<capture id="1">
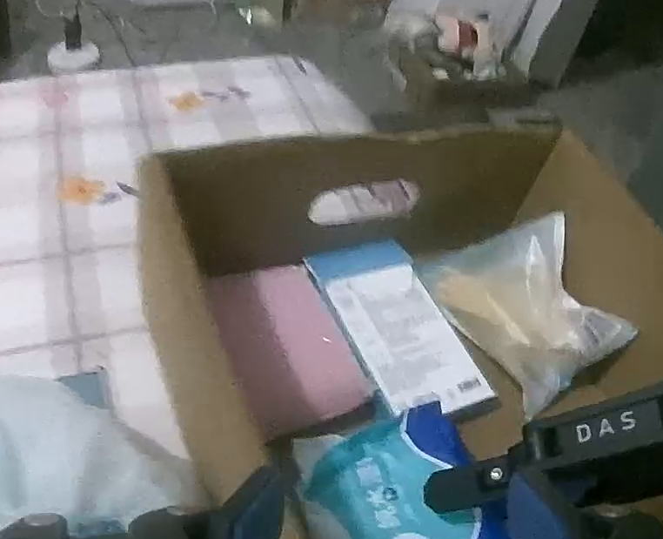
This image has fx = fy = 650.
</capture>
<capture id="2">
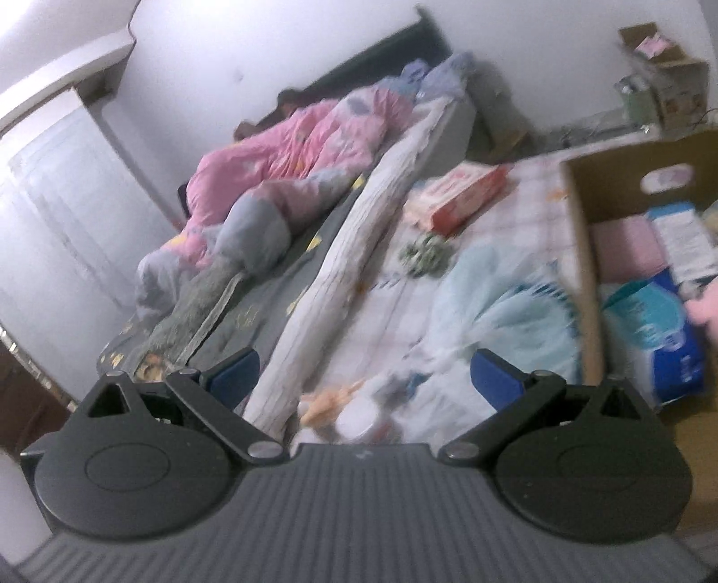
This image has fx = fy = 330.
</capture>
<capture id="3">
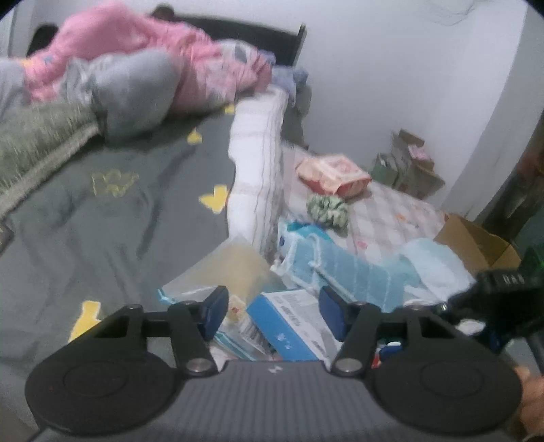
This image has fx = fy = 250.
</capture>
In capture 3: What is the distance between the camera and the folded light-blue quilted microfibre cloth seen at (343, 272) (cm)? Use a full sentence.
Along the camera's viewing axis, the folded light-blue quilted microfibre cloth seen at (343, 272) is 26 centimetres out.
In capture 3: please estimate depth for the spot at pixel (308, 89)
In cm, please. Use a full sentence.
The spot at pixel (308, 89) appears at a camera distance of 169 centimetres.
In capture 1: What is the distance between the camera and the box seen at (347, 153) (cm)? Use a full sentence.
Relative to the camera, the box seen at (347, 153) sits at a depth of 37 centimetres.
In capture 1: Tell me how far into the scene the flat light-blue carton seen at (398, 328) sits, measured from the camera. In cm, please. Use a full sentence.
The flat light-blue carton seen at (398, 328) lies at roughly 39 centimetres from the camera.
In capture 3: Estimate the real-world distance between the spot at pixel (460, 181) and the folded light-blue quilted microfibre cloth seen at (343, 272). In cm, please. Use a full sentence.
Measured in 3D, the distance from the spot at pixel (460, 181) to the folded light-blue quilted microfibre cloth seen at (343, 272) is 172 centimetres.
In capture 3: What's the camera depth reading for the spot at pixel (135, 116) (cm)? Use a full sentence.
The range from the camera to the spot at pixel (135, 116) is 39 centimetres.
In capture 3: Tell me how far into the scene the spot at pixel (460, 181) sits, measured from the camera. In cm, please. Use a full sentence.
The range from the camera to the spot at pixel (460, 181) is 140 centimetres.
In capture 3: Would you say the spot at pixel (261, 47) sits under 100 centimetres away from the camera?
no
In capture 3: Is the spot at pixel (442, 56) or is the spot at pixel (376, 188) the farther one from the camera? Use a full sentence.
Ranking the spot at pixel (442, 56) and the spot at pixel (376, 188) by depth, the farther comes out as the spot at pixel (442, 56).
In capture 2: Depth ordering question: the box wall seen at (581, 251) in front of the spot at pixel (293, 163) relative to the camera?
yes
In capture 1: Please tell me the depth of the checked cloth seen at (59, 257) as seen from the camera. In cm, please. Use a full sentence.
Seen from the camera, the checked cloth seen at (59, 257) lies at a depth of 40 centimetres.
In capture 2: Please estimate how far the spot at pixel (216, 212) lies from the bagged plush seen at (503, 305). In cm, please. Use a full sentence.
A string stretched from the spot at pixel (216, 212) to the bagged plush seen at (503, 305) would measure 110 centimetres.
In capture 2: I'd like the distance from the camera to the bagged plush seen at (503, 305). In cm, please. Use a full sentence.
As far as I can tell, the bagged plush seen at (503, 305) is 25 centimetres from the camera.
